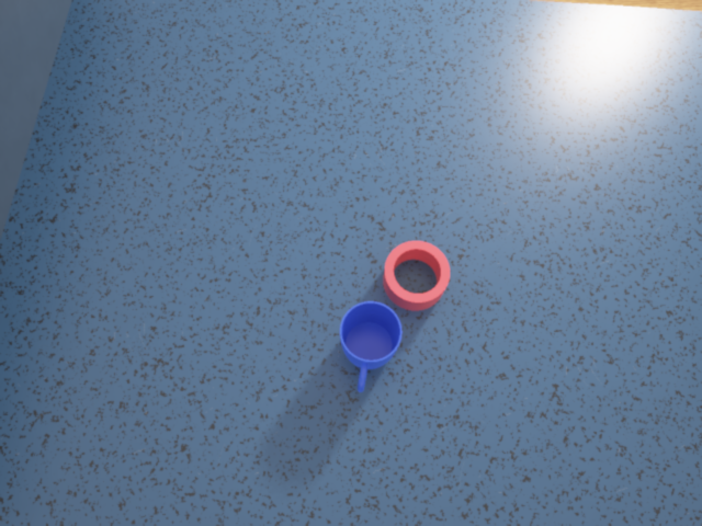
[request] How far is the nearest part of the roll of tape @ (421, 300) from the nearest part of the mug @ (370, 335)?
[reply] 0.037 meters
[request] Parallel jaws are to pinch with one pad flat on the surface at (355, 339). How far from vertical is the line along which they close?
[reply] 0 deg
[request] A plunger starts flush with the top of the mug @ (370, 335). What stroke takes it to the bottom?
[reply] 0.093 meters
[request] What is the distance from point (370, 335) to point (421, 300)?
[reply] 0.102 meters
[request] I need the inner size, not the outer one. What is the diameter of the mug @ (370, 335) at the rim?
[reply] 0.086 meters
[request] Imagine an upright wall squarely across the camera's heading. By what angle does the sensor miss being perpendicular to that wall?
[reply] 20 deg
